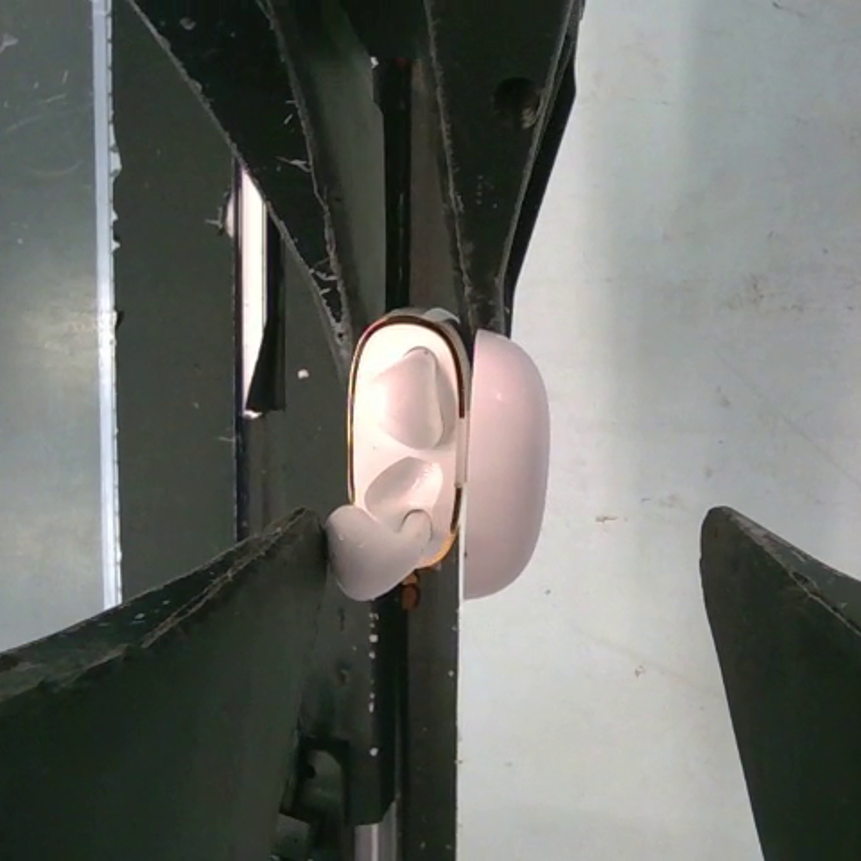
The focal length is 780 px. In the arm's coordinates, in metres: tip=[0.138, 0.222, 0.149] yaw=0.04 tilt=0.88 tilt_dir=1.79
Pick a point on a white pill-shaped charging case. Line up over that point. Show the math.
White pill-shaped charging case: pixel (447, 402)
Where the gripper would land: (510, 524)
Gap right in the picture ≈ -0.012 m
Gap up in the picture ≈ 0.024 m
Picture right, in the arm's axes = (cos(yaw), sin(yaw)) = (cos(0.04), sin(0.04)) = (0.999, 0.040)
Picture up, in the arm's axes = (-sin(yaw), cos(yaw)) = (-0.040, 0.999)
Move = gap right × picture right + gap up × picture up = -0.012 × (0.999, 0.040) + 0.024 × (-0.040, 0.999) = (-0.013, 0.023) m
Target = tip + move = (0.138, 0.222) + (-0.013, 0.023) = (0.125, 0.245) m
Distance to move = √((-0.013)² + 0.023²) = 0.026 m
Lined up before moving (within 0.02 m)? 0.026 ≥ 0.02, so no
